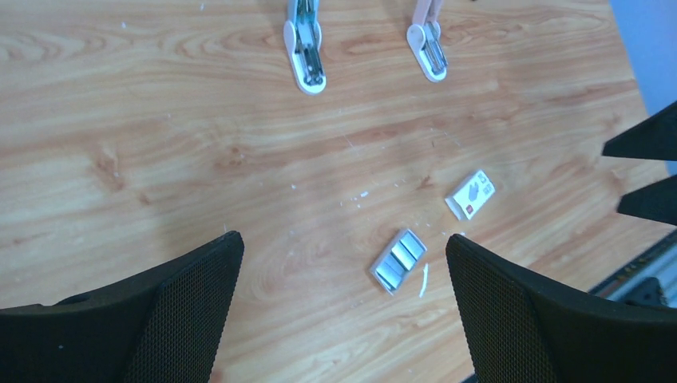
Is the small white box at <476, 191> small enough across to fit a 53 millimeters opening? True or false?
true
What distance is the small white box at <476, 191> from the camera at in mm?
373 millimeters
